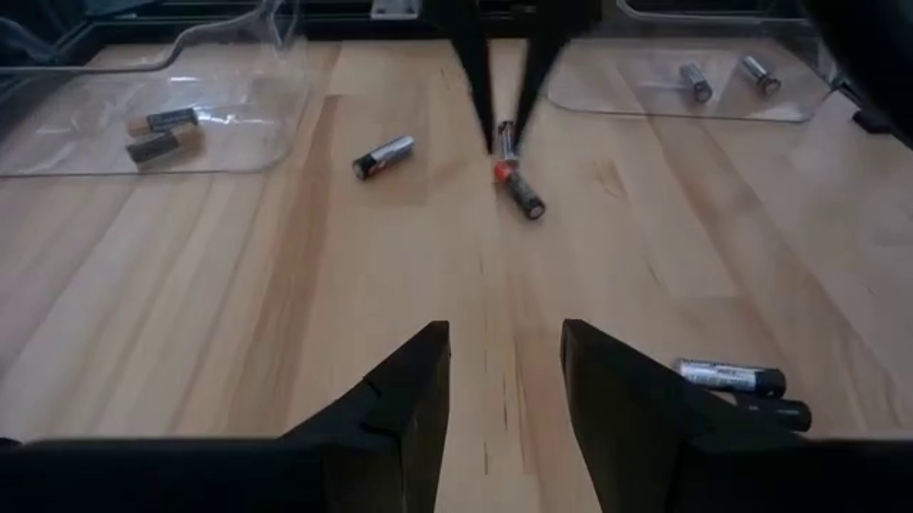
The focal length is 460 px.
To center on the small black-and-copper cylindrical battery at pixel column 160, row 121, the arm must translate left.
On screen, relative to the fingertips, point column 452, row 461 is lower.
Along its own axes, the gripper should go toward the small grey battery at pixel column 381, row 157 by 6.7 cm to the left and 1.2 cm up.
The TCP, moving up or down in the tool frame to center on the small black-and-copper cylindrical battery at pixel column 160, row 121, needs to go 3.6 cm up.
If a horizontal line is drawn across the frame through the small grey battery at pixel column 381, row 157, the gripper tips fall below it.
